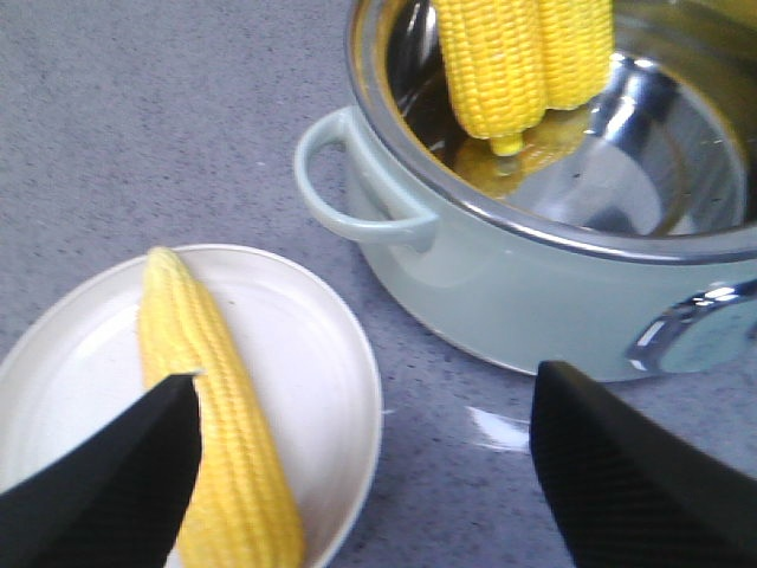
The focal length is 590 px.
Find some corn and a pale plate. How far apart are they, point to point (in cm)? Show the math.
Corn: at (487, 38), depth ≈ 28.5 cm
Pale plate: at (69, 375), depth ≈ 31.8 cm
Offset in the image plane ≈ 27.6 cm
Depth offset = 31.8 - 28.5 = 3.3 cm
Total distance = sqrt(offset in the image plane^2 + depth offset^2) = sqrt(27.6^2 + 3.3^2) = 27.8 cm
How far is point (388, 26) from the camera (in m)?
0.29
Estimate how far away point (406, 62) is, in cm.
31.3
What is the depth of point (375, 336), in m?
0.34
